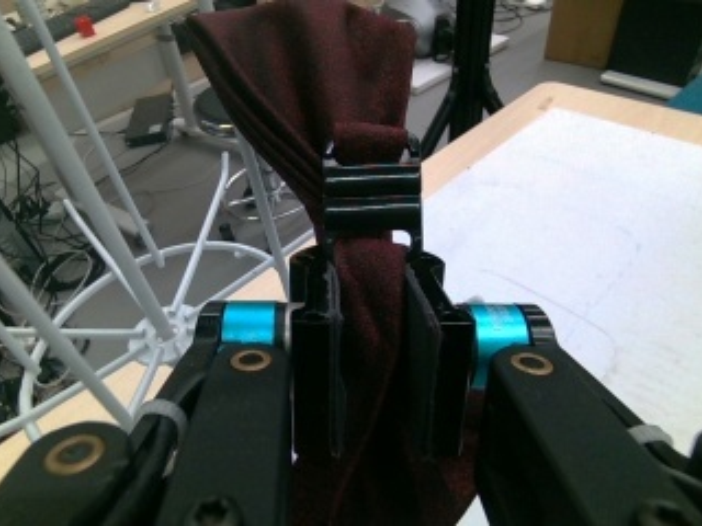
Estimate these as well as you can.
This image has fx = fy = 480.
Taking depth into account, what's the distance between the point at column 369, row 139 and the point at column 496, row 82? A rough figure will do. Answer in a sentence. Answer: Between the point at column 369, row 139 and the point at column 496, row 82, the distance is 2373 millimetres.
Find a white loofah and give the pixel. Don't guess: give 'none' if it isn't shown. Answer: none
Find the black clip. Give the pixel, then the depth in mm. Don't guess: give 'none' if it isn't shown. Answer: column 374, row 196, 106 millimetres
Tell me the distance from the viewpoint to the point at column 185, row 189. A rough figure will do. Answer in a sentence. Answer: The distance from the camera to the point at column 185, row 189 comes out to 1817 millimetres.
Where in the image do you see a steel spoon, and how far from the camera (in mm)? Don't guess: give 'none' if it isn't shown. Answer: none
